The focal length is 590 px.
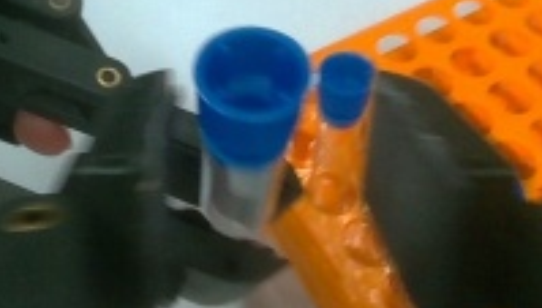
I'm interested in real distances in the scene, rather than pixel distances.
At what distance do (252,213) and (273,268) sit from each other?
0.018 meters

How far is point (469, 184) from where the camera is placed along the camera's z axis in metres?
0.073

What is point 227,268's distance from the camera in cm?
11.6

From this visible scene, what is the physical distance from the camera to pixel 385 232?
0.092 meters

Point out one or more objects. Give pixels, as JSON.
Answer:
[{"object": "blue cap", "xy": [252, 91]}]

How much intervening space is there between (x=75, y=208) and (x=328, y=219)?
0.157 meters

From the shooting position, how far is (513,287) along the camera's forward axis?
7.3 cm

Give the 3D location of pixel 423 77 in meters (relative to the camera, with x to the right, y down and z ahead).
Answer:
(0.066, -0.034, 0.264)

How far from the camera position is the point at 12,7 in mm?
125

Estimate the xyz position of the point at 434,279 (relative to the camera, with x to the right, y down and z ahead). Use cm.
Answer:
(2.1, 1.6, 8.0)

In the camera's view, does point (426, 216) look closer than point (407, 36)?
Yes

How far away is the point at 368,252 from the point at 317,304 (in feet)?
0.124

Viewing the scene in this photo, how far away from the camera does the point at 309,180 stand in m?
0.229

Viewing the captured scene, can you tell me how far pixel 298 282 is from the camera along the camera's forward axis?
0.842 feet

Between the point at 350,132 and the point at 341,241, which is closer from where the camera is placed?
the point at 350,132

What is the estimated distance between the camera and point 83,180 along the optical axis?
7.1 cm

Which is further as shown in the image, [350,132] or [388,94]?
[350,132]
